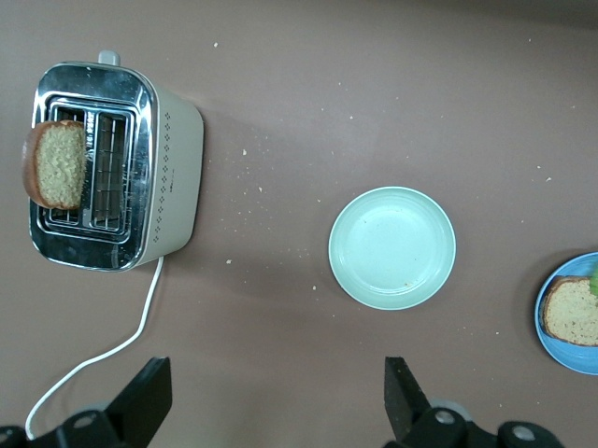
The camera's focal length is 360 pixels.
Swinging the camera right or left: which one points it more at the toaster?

Left

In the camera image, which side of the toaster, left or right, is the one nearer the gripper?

Right

